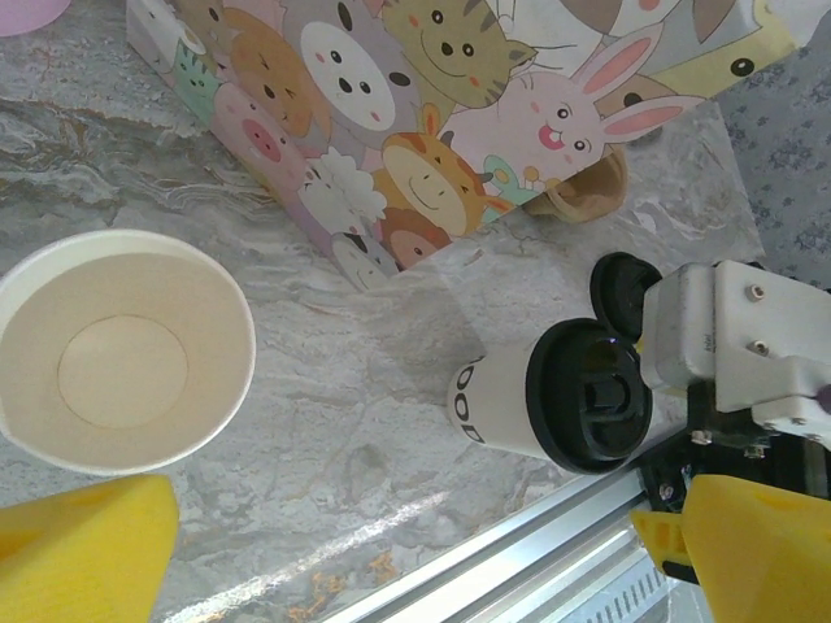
**To separate the lid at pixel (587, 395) from the paper cup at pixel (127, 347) by inserting the gripper between them, on which side of the lid does it enter in the image, left or right?**
left

**To set a cup down right next to the lid, which side of the image should it go on, left or right?**
right

**Which side of the photo is the paper cup not on, left or right?**
right

